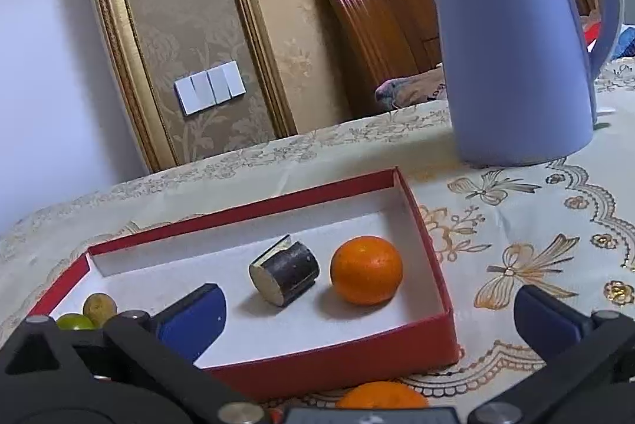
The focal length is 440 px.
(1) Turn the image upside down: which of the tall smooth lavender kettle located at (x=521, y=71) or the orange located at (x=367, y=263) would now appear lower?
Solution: the tall smooth lavender kettle
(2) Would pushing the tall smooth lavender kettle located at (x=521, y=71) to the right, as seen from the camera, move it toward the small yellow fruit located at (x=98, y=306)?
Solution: no
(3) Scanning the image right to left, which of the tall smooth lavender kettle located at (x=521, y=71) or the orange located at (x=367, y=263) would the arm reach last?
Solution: the orange
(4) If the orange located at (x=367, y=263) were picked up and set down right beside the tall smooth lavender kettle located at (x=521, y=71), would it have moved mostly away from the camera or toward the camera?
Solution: away from the camera
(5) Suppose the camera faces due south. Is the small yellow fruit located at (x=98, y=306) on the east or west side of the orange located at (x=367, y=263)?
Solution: east
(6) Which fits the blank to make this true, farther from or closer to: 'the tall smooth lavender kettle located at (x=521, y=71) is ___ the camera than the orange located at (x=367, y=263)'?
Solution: farther from
